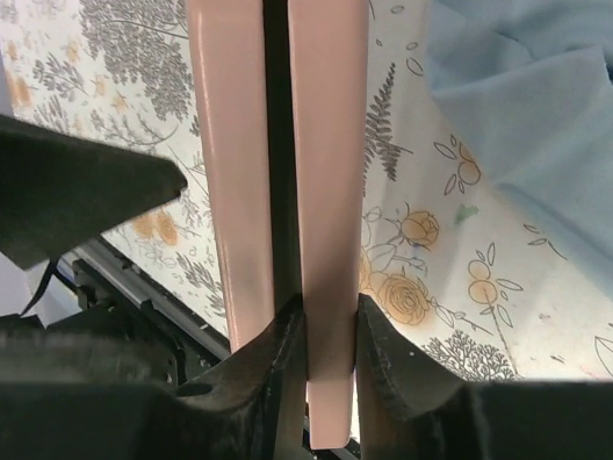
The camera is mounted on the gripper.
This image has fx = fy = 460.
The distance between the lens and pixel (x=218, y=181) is 103 mm.
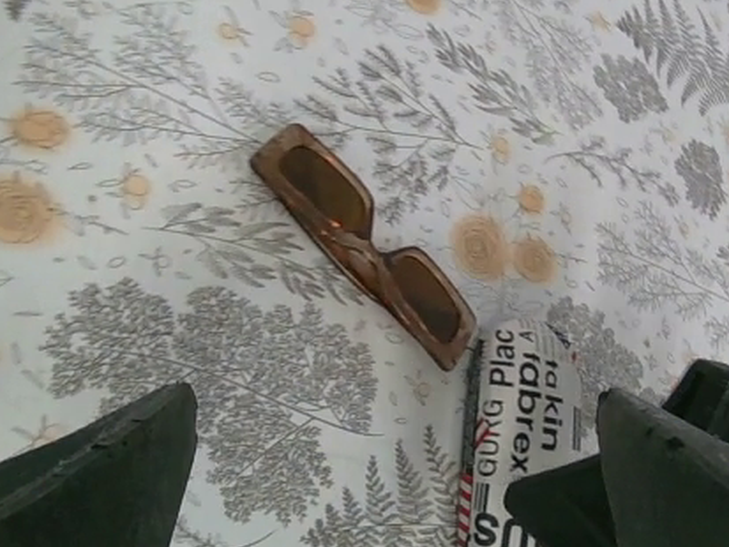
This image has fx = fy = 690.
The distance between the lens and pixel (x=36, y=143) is 306 mm.
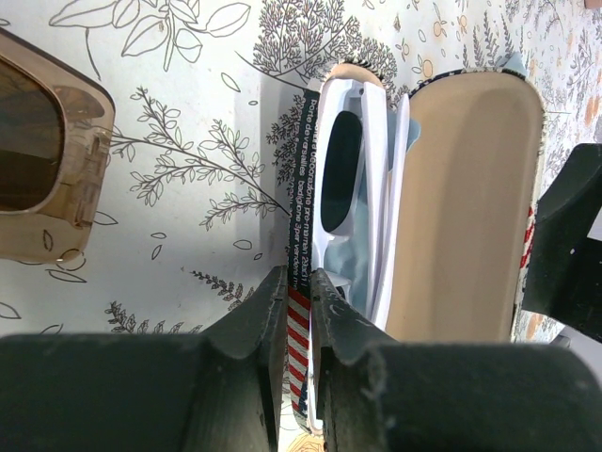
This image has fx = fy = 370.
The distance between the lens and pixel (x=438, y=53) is 217 mm.
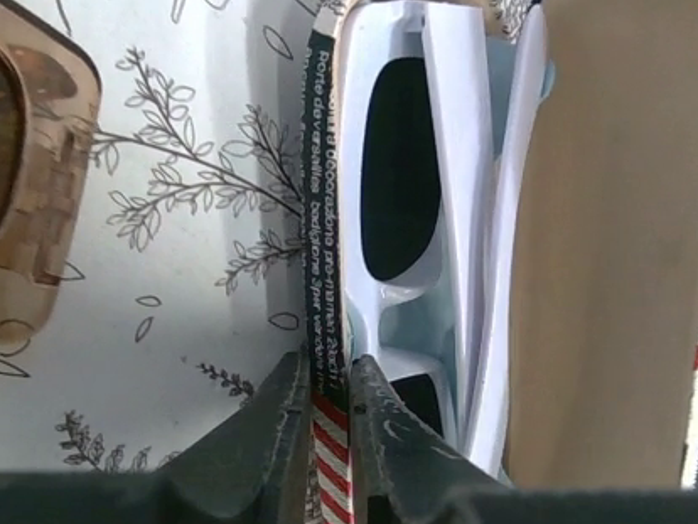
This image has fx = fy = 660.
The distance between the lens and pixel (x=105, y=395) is 121 mm.
